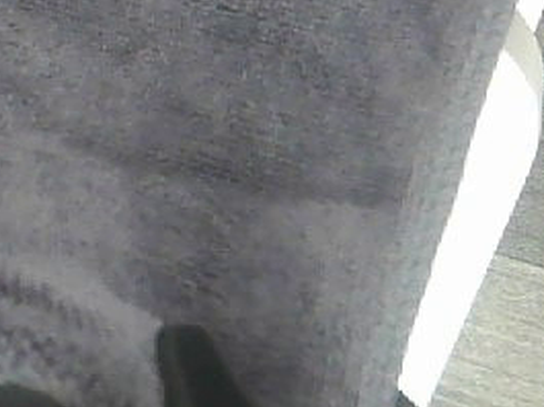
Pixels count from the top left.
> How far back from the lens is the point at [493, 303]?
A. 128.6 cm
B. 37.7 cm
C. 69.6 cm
A. 128.6 cm
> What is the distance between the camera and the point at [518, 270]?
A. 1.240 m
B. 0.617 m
A. 1.240 m
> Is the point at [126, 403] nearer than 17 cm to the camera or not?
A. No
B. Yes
B. Yes
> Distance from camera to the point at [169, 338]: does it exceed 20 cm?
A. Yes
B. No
B. No
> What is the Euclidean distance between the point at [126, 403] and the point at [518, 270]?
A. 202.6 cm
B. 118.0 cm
B. 118.0 cm
